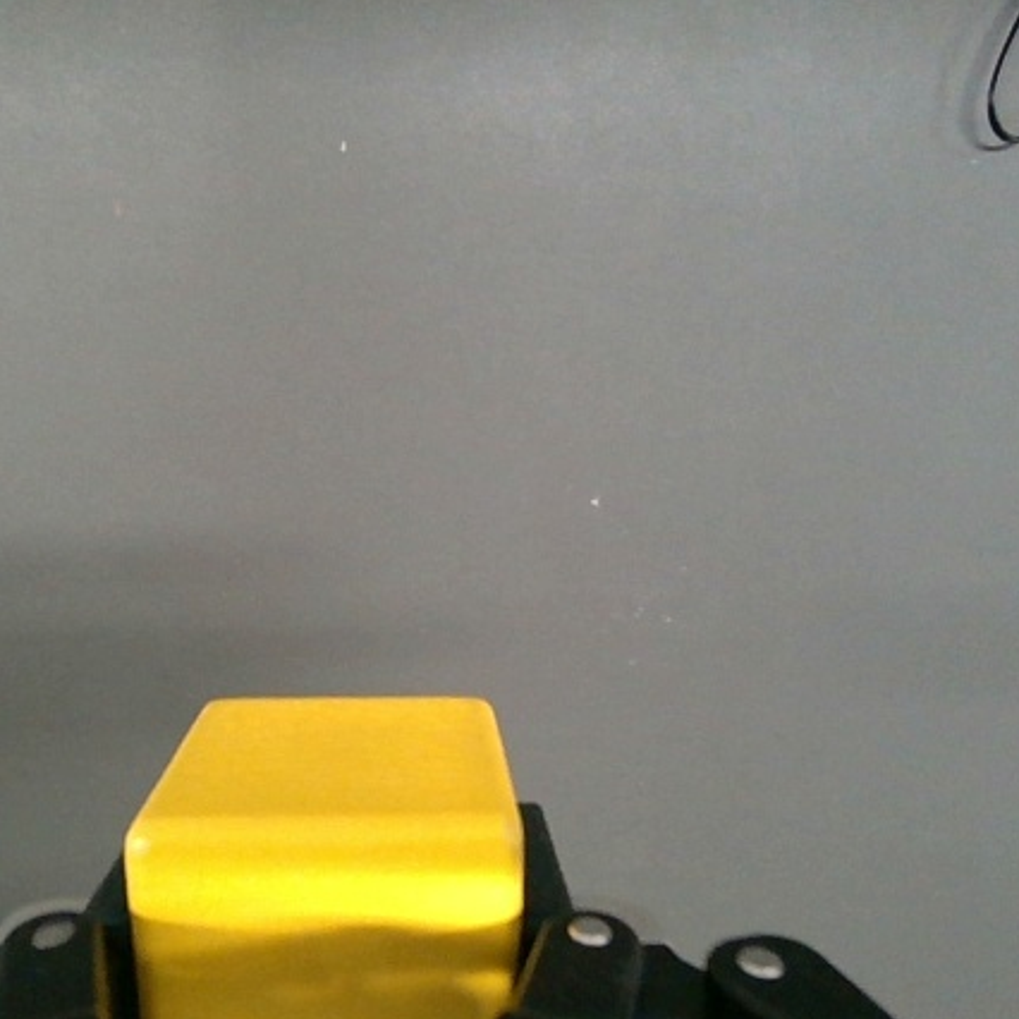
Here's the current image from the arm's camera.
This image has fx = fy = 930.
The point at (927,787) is zero inches above the table.
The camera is twenty inches above the table.
